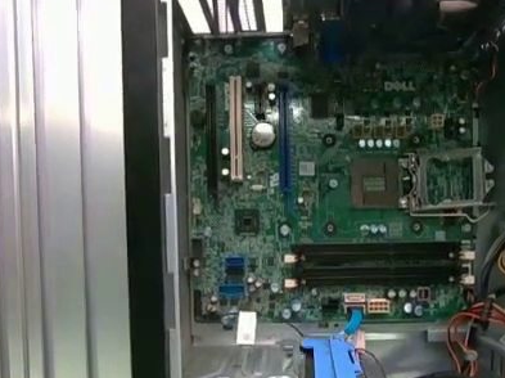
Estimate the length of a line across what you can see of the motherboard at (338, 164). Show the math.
Actual size ≈ 21.5 cm
Edge pixels: (337, 66), (340, 318)
Size in pixels = √((340 − 337)² + (318 − 66)²) = 252 px
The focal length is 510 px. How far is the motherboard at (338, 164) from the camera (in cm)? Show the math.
Depth = focal length × actual size / size in pixels = 510 × 21.5 / 252 = 43.5 cm
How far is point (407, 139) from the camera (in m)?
0.435
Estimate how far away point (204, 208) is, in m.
0.433
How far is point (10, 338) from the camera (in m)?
0.451
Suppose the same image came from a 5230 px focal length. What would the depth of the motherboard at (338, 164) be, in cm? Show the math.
Depth = focal length × actual size / size in pixels = 5230 × 21.5 / 252 = 446.2 cm
